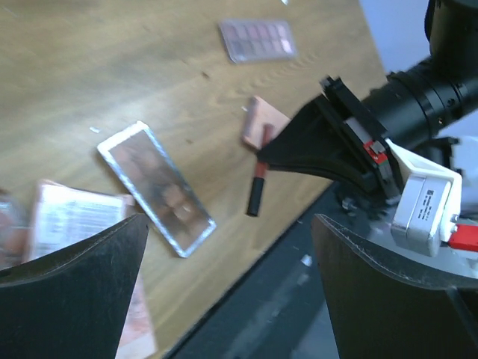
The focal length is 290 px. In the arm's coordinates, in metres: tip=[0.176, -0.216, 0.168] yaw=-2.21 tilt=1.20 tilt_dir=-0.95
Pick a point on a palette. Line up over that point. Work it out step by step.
Palette: pixel (251, 40)
Going straight down, the gripper lands at: (132, 231)
Error right in the picture ≈ 0.134 m
Error up in the picture ≈ 0.254 m
Picture right, in the arm's axes = (cos(yaw), sin(yaw)) = (cos(-2.21), sin(-2.21)) = (-0.597, -0.803)
Picture up, in the arm's axes = (-sin(yaw), cos(yaw)) = (0.803, -0.597)
Move = error right * picture right + error up * picture up = 0.134 * (-0.597, -0.803) + 0.254 * (0.803, -0.597) = (0.124, -0.259) m
New position = tip + move = (0.176, -0.216) + (0.124, -0.259) = (0.300, -0.475) m
Distance to move = sqrt(0.124^2 + (-0.259)^2) = 0.287 m
Already lined up (within 0.02 m)? 0.287 >= 0.02, so no
